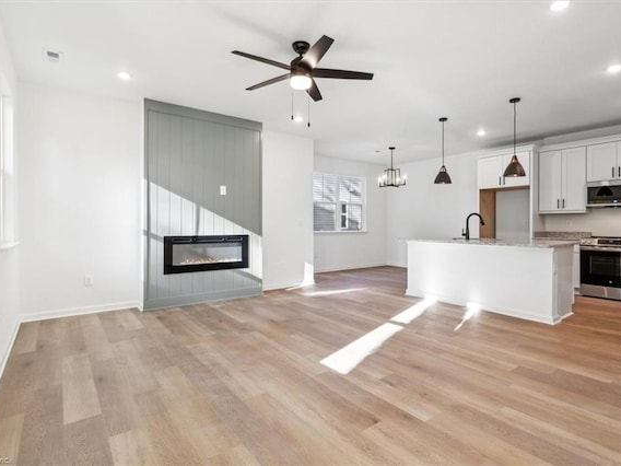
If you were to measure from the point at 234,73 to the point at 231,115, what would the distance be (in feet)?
5.07

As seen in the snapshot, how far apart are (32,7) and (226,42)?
1474 millimetres

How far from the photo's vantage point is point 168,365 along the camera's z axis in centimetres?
287

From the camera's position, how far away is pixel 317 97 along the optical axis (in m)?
3.43

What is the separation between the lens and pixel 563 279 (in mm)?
4148

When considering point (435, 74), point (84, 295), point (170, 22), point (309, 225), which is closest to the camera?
point (170, 22)

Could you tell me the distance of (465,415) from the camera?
207 centimetres

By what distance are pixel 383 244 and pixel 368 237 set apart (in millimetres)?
630

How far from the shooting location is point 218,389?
8.02 feet

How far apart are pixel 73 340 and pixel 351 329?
2.85m

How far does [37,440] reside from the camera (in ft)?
6.24

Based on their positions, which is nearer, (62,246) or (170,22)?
(170,22)

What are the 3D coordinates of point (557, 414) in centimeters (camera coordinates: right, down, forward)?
(153, 112, 205)

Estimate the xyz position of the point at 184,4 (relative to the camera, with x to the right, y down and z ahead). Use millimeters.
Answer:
(-977, -1768, 2672)

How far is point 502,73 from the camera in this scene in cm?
369

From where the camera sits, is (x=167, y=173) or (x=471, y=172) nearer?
(x=167, y=173)

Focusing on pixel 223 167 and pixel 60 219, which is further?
pixel 223 167

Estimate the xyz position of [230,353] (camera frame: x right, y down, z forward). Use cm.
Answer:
(-73, 110, 312)

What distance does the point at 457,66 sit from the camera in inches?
140

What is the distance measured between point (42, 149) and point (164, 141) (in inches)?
54.4

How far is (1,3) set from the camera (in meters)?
2.69

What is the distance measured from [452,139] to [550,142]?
179cm

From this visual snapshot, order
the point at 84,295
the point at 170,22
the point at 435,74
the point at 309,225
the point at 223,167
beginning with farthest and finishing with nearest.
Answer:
the point at 309,225, the point at 223,167, the point at 84,295, the point at 435,74, the point at 170,22
